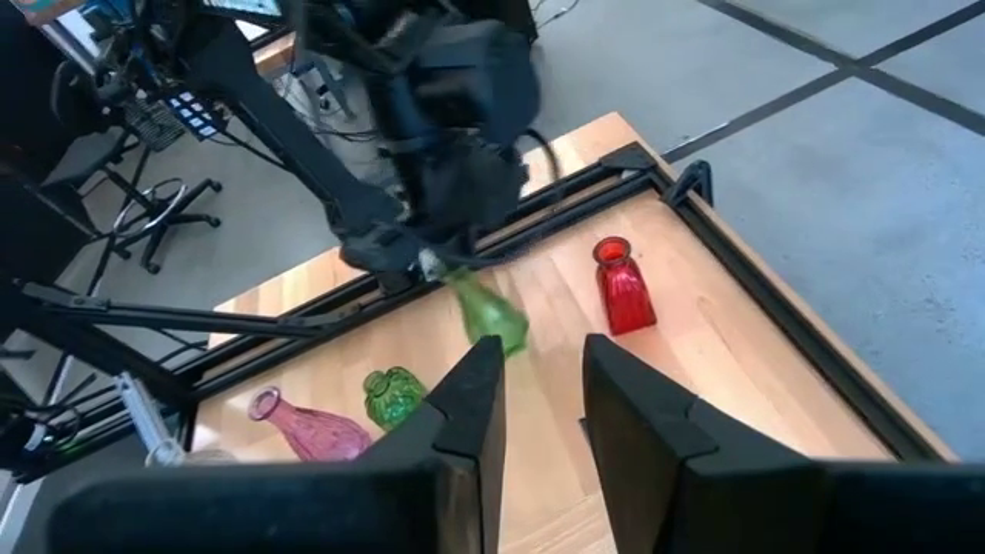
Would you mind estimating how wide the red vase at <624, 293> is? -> 1.8 in
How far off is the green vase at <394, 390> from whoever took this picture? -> 21.2 in
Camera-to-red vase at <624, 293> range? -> 20.1 in
